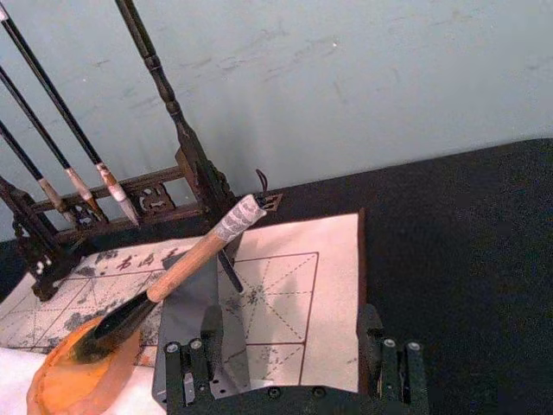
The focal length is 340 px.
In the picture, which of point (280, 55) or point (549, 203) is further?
point (280, 55)

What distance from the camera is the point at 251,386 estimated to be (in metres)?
0.24

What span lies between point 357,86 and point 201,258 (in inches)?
10.47

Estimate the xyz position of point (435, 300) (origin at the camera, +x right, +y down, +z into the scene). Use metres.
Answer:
(0.117, 0.067, 0.245)

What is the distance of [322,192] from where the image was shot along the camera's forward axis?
0.41 metres

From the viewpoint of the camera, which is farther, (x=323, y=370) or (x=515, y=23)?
(x=515, y=23)

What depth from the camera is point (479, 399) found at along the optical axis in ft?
0.62

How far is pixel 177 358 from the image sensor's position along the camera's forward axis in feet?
0.43

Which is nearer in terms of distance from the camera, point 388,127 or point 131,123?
point 388,127

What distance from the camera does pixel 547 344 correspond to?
0.20 m

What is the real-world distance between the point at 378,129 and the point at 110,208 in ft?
1.38

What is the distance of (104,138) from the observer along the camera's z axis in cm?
47.9

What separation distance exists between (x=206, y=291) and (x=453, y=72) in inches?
12.65

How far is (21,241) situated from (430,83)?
1.656ft

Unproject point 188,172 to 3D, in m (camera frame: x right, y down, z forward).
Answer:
(-0.085, -0.035, 0.337)

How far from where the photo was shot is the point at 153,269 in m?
0.40

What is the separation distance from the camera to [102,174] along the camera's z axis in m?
0.34

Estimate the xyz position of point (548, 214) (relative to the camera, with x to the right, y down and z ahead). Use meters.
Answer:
(0.221, 0.006, 0.272)

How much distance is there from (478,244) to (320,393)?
230 mm

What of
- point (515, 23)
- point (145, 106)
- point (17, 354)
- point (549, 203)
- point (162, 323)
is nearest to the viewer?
point (162, 323)

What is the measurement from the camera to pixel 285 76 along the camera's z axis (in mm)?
381

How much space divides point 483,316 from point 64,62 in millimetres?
517

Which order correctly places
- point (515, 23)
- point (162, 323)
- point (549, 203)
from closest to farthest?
point (162, 323), point (549, 203), point (515, 23)
